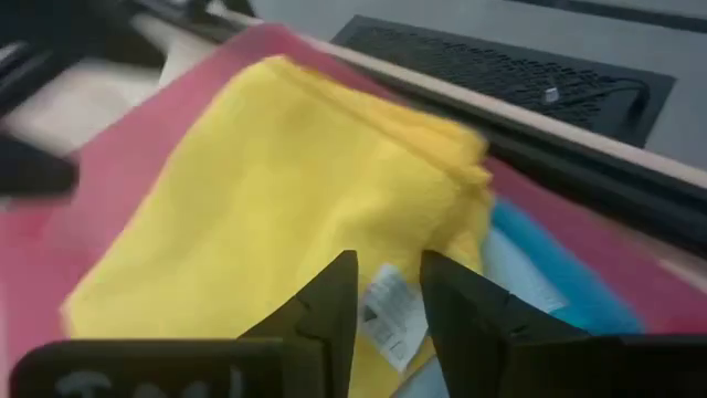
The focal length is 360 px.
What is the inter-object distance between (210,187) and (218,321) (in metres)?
0.057

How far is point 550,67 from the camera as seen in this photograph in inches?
23.11

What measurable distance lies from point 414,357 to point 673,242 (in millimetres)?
138

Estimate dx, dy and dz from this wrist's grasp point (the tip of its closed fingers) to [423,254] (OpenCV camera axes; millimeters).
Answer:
(11, -2, 2)

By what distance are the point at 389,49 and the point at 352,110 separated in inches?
25.06

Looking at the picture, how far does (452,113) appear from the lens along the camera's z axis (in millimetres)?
228

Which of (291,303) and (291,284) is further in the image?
(291,284)

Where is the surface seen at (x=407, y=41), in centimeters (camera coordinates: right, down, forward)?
(10.4, -32.0, 71.9)

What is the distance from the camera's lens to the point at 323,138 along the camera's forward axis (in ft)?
0.487

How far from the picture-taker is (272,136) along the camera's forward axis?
0.518ft

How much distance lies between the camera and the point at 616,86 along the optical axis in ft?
1.762

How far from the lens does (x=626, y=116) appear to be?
1.661ft

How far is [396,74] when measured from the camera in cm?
25.7

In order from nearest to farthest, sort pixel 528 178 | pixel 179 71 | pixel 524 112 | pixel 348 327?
1. pixel 348 327
2. pixel 528 178
3. pixel 524 112
4. pixel 179 71

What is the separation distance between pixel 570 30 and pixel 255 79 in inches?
64.86

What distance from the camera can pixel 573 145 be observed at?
188 millimetres

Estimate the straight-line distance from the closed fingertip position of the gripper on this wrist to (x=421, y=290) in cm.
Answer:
1.6

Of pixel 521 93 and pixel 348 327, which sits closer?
pixel 348 327

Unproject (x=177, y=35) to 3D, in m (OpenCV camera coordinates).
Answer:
(-0.186, -0.173, 0.373)

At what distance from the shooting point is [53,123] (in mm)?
346

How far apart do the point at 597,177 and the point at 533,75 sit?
48.6 centimetres

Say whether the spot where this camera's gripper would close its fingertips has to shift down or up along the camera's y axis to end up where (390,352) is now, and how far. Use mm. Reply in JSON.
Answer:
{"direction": "down", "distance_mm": 28}

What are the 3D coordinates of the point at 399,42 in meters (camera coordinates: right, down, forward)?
(0.089, -0.320, 0.723)

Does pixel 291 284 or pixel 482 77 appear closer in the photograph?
pixel 291 284

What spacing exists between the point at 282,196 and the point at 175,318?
0.062m

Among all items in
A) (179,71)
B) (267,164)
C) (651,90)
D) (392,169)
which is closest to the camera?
(392,169)

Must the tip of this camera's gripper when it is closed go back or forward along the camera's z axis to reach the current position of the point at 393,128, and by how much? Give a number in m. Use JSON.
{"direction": "forward", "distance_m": 0.026}
